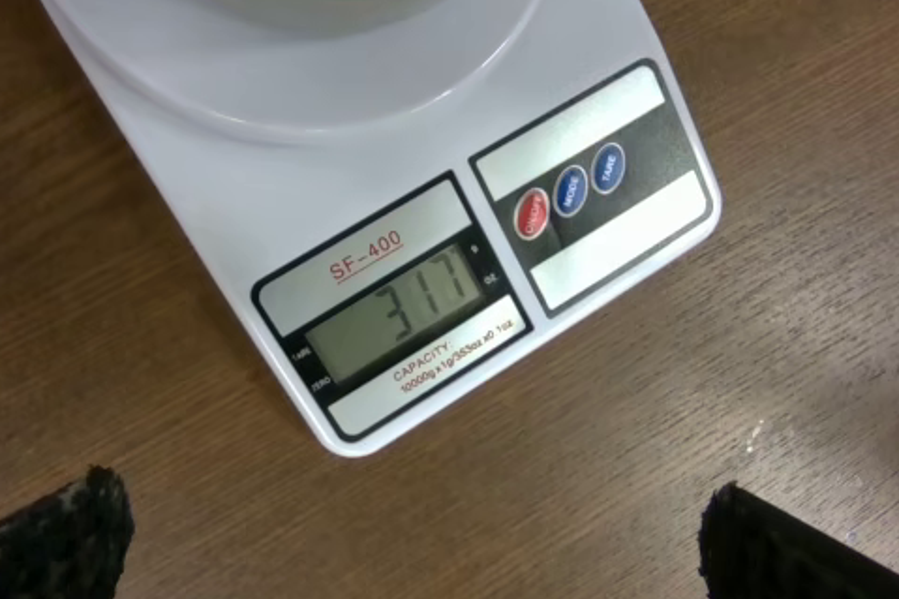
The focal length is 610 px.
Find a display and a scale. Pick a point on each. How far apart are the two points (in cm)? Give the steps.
Display: at (432, 290), depth ≈ 18.1 cm
Scale: at (432, 175), depth ≈ 17.6 cm
Gap in the image plane ≈ 3.3 cm
Depth gap = 18.1 - 17.6 = 0.5 cm
Straight-line distance = √(gap in the image plane² + depth gap²) = √(3.3² + 0.5²) = 3.3 cm
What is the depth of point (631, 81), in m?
0.187
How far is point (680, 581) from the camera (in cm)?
22.0
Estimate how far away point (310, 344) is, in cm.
17.5
